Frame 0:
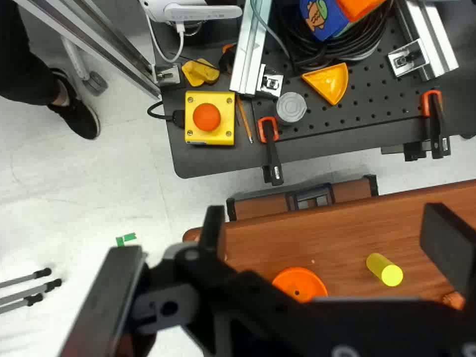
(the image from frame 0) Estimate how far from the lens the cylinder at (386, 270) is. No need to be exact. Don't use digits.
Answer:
fifty centimetres
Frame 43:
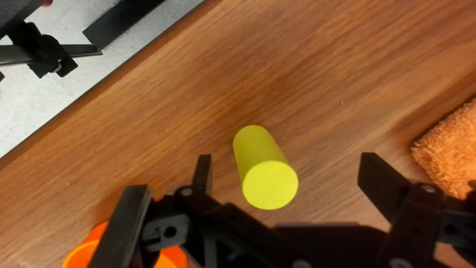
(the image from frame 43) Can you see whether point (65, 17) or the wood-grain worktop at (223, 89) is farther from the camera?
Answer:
point (65, 17)
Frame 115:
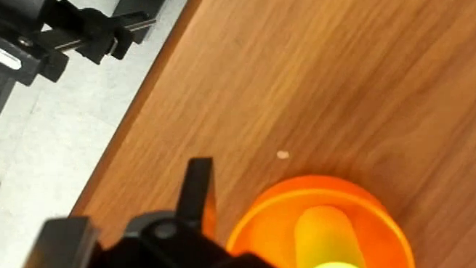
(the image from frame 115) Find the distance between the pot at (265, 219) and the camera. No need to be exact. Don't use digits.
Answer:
twenty-seven centimetres
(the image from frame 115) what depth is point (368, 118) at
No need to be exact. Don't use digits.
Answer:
twenty-five centimetres
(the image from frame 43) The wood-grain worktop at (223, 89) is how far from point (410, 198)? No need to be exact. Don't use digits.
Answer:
twelve centimetres
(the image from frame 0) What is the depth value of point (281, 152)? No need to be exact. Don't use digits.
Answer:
fifty-nine centimetres
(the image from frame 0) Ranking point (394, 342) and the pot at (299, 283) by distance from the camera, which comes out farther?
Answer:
the pot at (299, 283)
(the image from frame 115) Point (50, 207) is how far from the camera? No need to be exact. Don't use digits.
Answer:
one hundred twenty-four centimetres
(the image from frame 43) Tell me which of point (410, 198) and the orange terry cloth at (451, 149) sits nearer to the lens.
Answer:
point (410, 198)
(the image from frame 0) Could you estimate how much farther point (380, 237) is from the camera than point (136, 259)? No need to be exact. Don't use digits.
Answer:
forty-four centimetres
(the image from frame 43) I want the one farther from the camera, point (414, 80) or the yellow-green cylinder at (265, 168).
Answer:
point (414, 80)
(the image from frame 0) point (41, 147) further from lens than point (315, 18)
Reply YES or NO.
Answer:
YES
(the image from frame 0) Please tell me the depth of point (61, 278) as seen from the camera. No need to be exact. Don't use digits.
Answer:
one hundred forty-one centimetres
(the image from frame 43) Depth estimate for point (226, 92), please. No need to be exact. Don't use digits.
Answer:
eighteen centimetres
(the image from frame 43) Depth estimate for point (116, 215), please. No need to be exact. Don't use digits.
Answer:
ten centimetres
